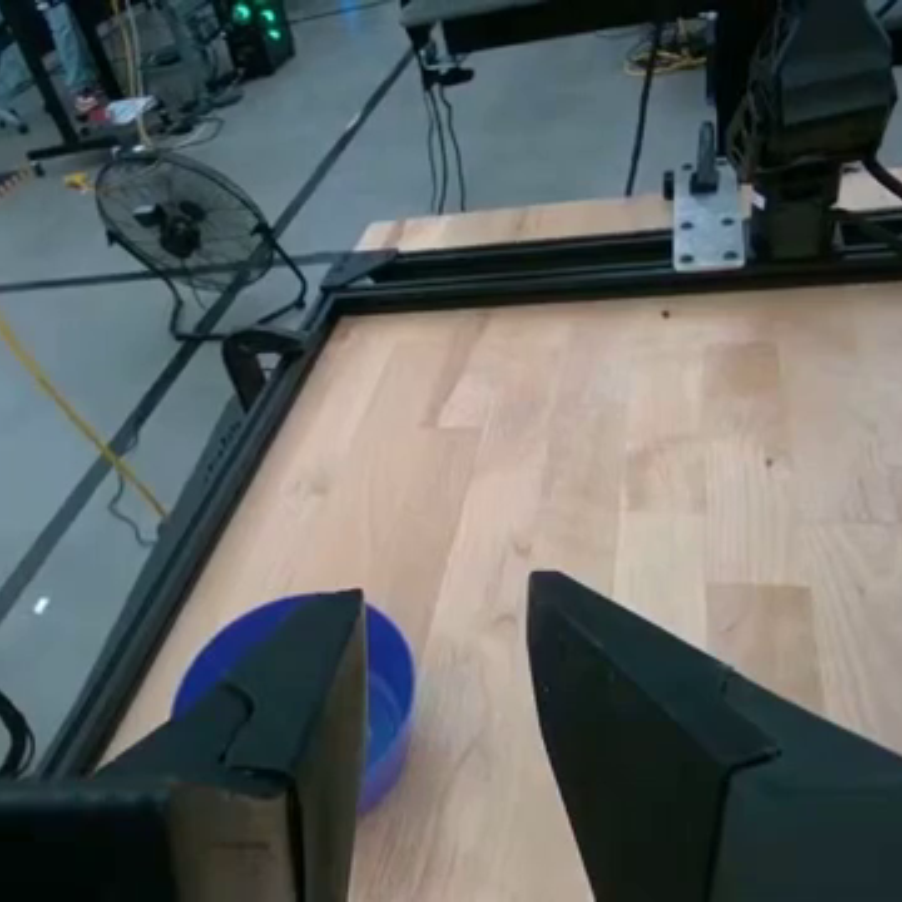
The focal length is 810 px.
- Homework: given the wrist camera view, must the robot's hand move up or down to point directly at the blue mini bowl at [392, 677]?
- Down
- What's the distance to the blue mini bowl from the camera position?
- 40.4 cm
